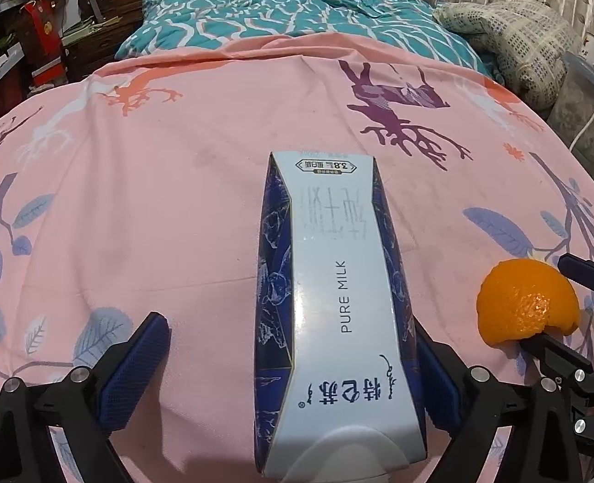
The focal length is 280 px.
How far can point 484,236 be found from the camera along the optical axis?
0.534ft

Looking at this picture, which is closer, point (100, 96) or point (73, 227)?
point (73, 227)

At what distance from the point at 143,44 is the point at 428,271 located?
591 mm

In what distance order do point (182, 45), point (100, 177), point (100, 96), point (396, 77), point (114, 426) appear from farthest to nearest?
1. point (182, 45)
2. point (396, 77)
3. point (100, 96)
4. point (100, 177)
5. point (114, 426)

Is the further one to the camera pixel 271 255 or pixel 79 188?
pixel 79 188

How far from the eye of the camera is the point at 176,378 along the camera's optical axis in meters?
0.100

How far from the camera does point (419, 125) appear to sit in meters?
0.242

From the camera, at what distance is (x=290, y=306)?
7.6 cm

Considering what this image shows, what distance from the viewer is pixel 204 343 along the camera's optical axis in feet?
0.363

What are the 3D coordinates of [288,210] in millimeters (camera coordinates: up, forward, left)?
(11, 94, 3)

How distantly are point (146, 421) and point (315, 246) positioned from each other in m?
0.099

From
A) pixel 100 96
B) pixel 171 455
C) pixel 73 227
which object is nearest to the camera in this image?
pixel 171 455

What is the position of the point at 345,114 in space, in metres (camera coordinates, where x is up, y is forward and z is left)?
(0.114, 0.233, -0.045)

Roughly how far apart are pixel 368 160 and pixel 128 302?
12.7 cm

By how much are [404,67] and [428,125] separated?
17.4 centimetres

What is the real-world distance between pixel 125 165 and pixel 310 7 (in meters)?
0.877

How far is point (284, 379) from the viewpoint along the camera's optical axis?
6.5cm

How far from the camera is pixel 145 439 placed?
0.269 ft

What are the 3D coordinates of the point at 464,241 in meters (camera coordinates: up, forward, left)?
(0.000, 0.159, -0.108)

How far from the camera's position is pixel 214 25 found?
1.321 feet

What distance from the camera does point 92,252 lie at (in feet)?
0.414

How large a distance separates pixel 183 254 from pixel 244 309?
0.043 m

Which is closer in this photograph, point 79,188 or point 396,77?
point 79,188
